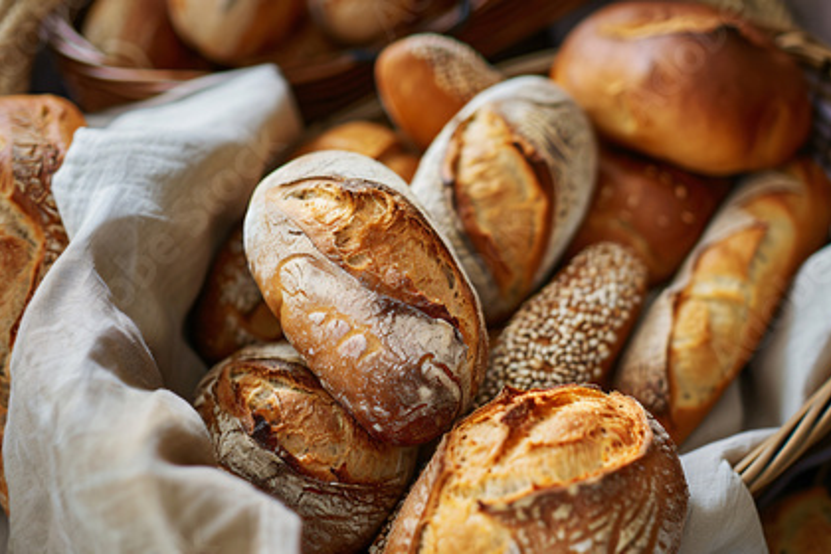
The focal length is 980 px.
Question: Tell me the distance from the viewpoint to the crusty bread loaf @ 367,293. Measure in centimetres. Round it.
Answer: 49

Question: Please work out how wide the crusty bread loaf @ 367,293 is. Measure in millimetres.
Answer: 93

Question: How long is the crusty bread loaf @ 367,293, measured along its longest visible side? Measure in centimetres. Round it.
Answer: 16

